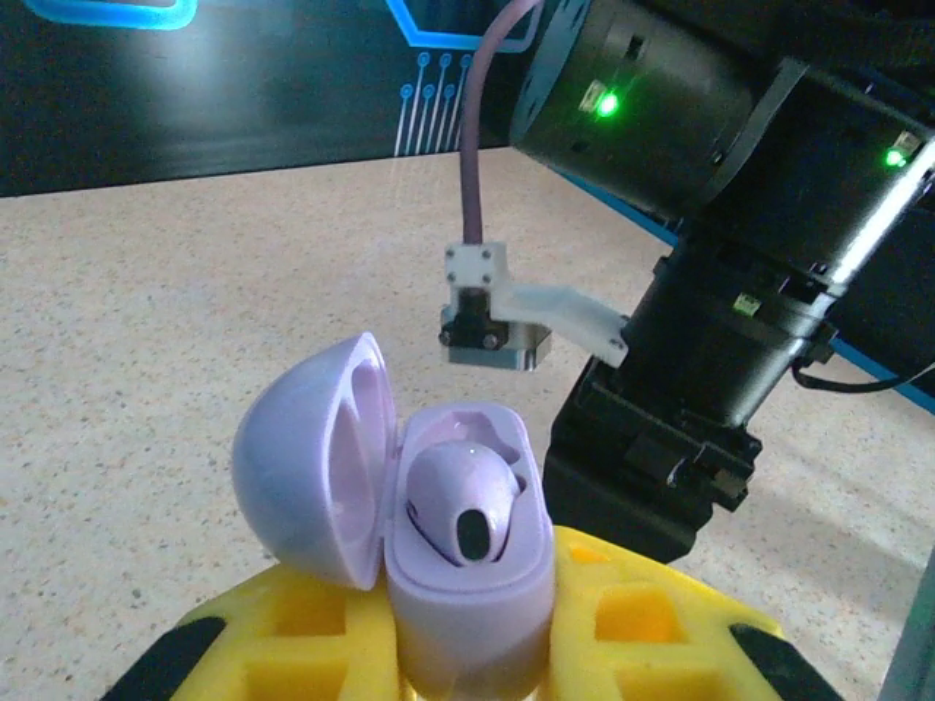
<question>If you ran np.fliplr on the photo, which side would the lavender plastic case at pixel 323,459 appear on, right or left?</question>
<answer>right</answer>
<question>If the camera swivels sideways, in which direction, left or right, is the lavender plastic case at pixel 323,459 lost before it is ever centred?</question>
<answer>right</answer>
